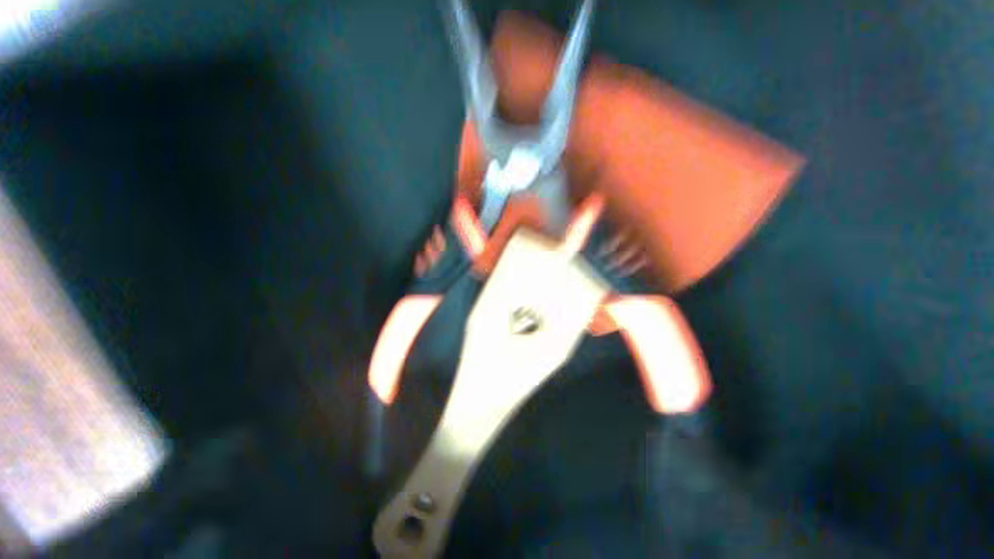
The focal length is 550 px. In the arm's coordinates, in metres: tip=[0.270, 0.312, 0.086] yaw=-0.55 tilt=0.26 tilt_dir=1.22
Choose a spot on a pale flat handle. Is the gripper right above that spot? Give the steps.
Pale flat handle: pixel (499, 358)
Where the gripper would land: (467, 321)
Error right in the image ≈ 0.011 m
Error up in the image ≈ -0.012 m
Image right, in the arm's axes = (cos(yaw), sin(yaw)) = (cos(-0.55), sin(-0.55)) = (0.853, -0.523)
Image up, in the arm's axes = (-sin(yaw), cos(yaw)) = (0.523, 0.853)
Move = error right × image right + error up × image up = 0.011 × (0.853, -0.523) + (-0.012) × (0.523, 0.853) = (0.003, -0.016) m
Target = tip + move = (0.270, 0.312) + (0.003, -0.016) = (0.273, 0.296) m
Length of the move = √(0.003² + (-0.016)²) = 0.016 m
Lined up (within 0.02 m)? 0.016 < 0.02, so yes
